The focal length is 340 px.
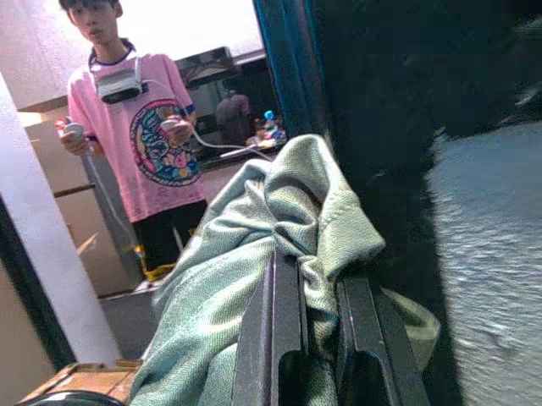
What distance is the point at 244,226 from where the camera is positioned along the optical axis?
132 millimetres

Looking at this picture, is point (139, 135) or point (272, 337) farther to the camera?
point (139, 135)

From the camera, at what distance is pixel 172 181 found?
135.0cm

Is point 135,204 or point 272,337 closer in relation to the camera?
point 272,337

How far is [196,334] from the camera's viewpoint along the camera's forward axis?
0.10 meters

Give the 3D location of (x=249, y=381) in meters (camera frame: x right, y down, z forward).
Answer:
(-0.003, 0.035, 0.065)

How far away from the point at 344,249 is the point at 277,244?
0.073ft

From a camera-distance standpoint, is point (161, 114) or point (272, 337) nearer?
point (272, 337)

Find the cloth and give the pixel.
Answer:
[255, 280]

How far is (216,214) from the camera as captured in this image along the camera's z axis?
0.512 feet

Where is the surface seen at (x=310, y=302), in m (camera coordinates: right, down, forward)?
(0.010, 0.024, 0.081)

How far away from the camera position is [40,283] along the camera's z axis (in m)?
1.09

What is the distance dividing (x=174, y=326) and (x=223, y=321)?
0.03 m

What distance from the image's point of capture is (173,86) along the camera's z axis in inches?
52.49

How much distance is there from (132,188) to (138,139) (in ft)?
0.63

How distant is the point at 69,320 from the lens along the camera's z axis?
1.17 meters

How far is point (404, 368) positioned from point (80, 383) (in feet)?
3.65

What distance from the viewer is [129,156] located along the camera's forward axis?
1.32 metres
